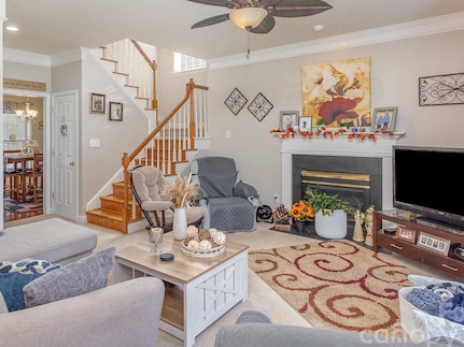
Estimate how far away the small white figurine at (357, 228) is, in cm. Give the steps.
Opposite edges: (358, 210), (358, 242)
Physical span ≈ 38.6 cm
Apparent span = 242 - 210 = 32 px
Focal length ≈ 320 px
Depth = focal length * physical span / apparent span = 320 * 38.6 / 32 = 386.0 cm
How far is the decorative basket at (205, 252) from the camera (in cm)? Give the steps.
Opposite edges: (181, 250), (224, 251)
Physical span ≈ 31.7 cm
Apparent span = sqrt((224 - 181)^2 + (251 - 250)^2) = 43 px
Depth = focal length * physical span / apparent span = 320 * 31.7 / 43 = 235.9 cm
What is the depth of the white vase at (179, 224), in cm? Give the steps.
Opposite edges: (180, 207), (180, 240)
Physical span ≈ 27.6 cm
Apparent span = 240 - 207 = 33 px
Depth = focal length * physical span / apparent span = 320 * 27.6 / 33 = 267.6 cm
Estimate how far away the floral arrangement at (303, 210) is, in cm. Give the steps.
Opposite edges: (289, 212), (314, 212)
Physical span ≈ 33.1 cm
Apparent span = 314 - 289 = 25 px
Depth = focal length * physical span / apparent span = 320 * 33.1 / 25 = 423.7 cm
